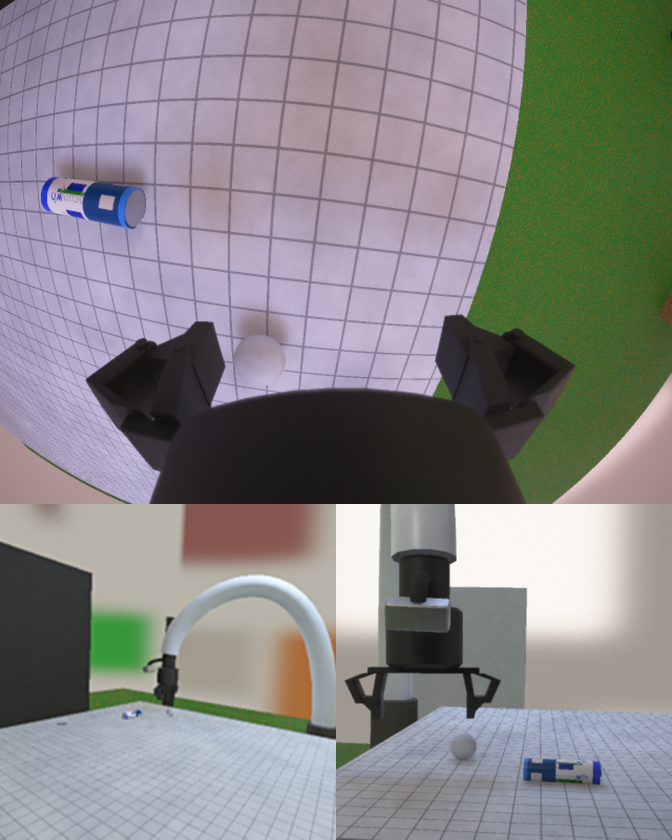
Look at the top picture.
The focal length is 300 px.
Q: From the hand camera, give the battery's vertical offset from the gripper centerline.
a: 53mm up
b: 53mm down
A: a
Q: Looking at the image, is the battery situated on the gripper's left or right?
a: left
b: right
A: a
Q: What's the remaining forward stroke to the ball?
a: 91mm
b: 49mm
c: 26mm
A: c
